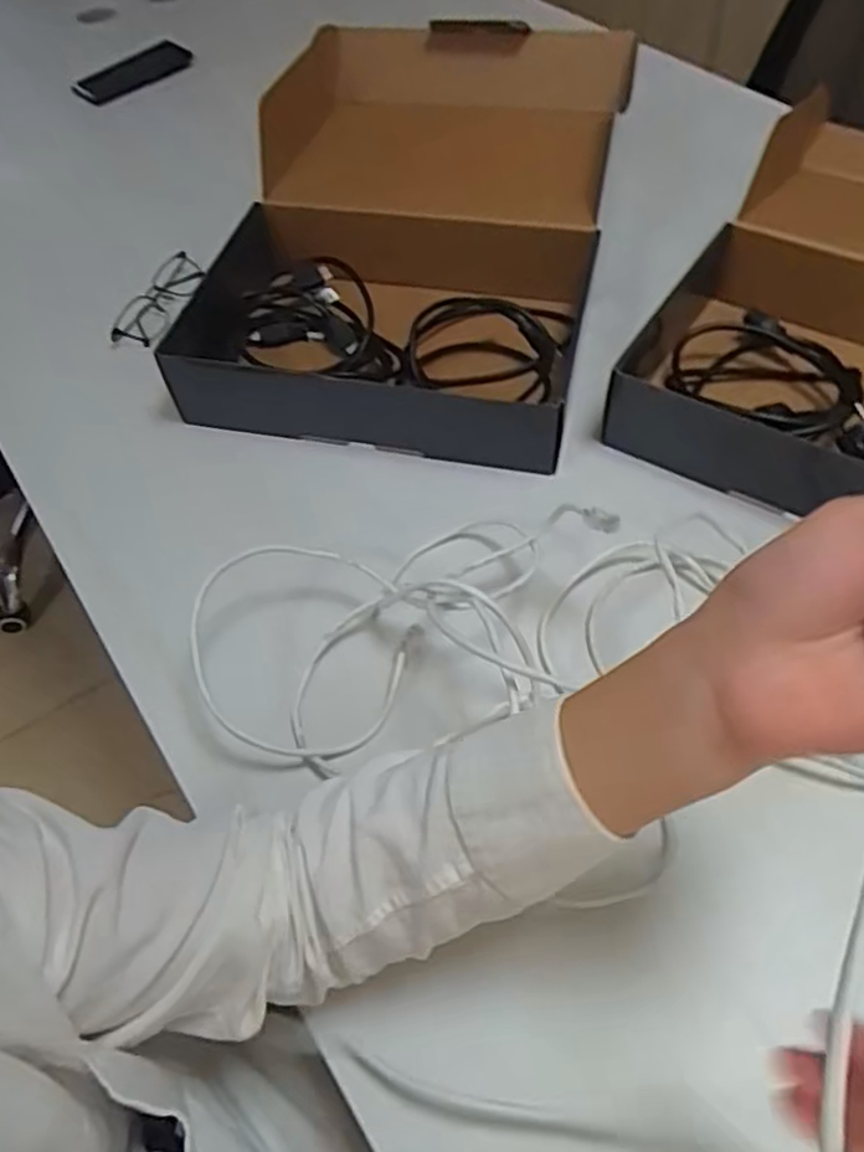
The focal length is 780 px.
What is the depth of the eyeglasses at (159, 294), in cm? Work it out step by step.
Endpoints: (190, 257), (114, 344)
Physical size ≈ 12.1 cm
Size in pixels = √((190 − 114)² + (344 − 257)²) = 116 px
Depth = focal length × physical size ÷ size in pixels = 780 × 12.1 ÷ 116 = 81.4 cm
